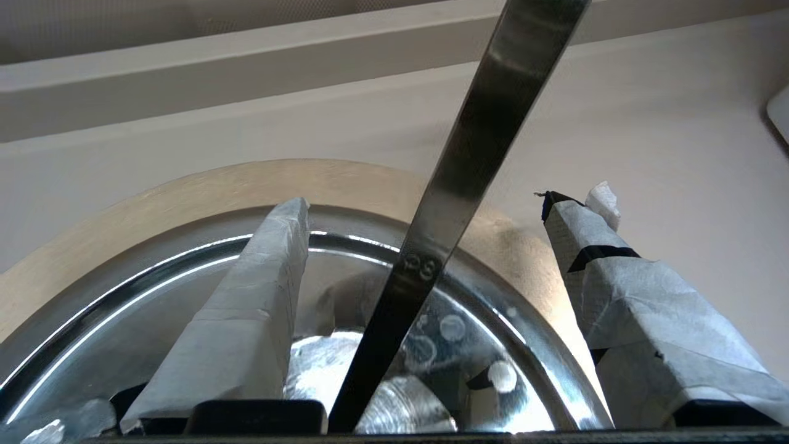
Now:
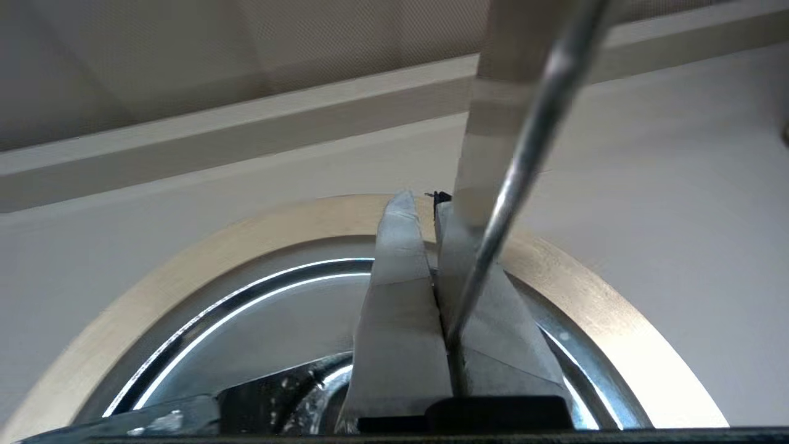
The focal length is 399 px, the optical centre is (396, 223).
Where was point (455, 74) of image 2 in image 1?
[420, 23]
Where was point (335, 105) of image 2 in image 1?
[274, 52]
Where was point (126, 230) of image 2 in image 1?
[17, 193]
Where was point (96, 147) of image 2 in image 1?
out of view
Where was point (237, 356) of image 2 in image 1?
[145, 346]
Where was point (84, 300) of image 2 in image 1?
out of view
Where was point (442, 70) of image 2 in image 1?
[403, 16]
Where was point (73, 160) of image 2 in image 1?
out of view
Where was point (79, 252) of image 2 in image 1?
out of view
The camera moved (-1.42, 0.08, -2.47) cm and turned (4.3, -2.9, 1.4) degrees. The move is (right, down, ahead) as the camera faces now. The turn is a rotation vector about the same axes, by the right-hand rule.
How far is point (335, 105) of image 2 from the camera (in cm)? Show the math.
In image 1: (274, 52)
Lens distortion: small
Without the rotation = (274, 52) rotated by (-4.3, 2.9, -1.4) degrees = (295, 91)
Disparity in x = 295 - 335 = -40 px
Pixels from centre = 295 - 396 = -101 px
Depth = (focal length · move right - pixels from centre · move ahead) / disparity = (399 · (-1.42) - (-101) · (-2.47)) / (-40) = (-566.58 - 249.47) / (-40) = -816.05 / (-40) = 20.4 cm
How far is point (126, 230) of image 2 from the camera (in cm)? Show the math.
In image 1: (17, 193)
Lens distortion: small
Without the rotation = (17, 193) rotated by (-4.3, 2.9, -1.4) degrees = (54, 232)
Disparity in x = 54 - 126 = -72 px
Pixels from centre = 54 - 396 = -342 px
Depth = (focal length · move right - pixels from centre · move ahead) / disparity = (399 · (-1.42) - (-342) · (-2.47)) / (-72) = (-566.58 - 844.74) / (-72) = -1411.32 / (-72) = 19.6 cm
